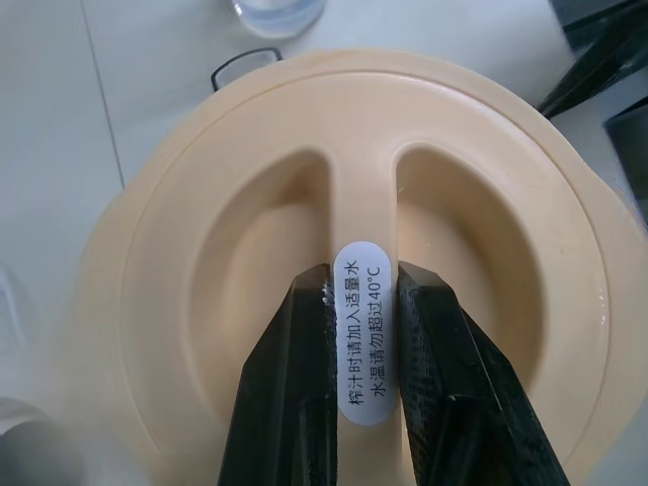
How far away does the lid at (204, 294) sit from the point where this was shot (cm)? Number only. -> 10.5
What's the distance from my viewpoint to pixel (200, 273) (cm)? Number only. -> 10.2
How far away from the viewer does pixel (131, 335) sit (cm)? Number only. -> 9.7
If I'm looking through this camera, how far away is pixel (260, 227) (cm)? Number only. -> 11.4
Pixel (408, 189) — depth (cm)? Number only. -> 11.4
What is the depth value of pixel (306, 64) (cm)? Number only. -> 10.7
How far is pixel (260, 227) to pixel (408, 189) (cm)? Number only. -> 4.4
